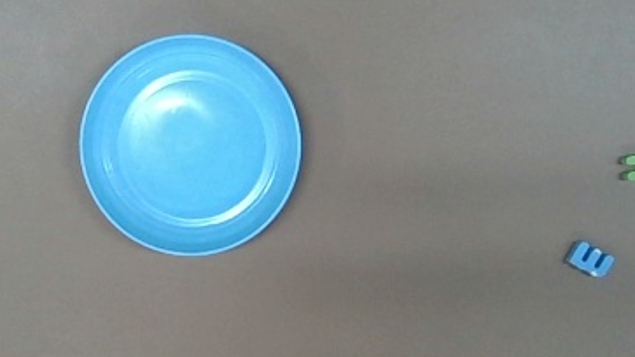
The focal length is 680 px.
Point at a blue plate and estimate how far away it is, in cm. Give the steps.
Position in the image: (189, 133)
Edge pixels: (81, 145), (300, 145)
Size in the image = 300 − 81 = 219 px
Real size ≈ 19.9 cm
Depth = focal length × real size / size in the image = 680 × 19.9 / 219 = 61.8 cm
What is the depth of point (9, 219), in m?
0.655
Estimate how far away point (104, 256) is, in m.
0.656
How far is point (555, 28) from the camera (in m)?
0.610
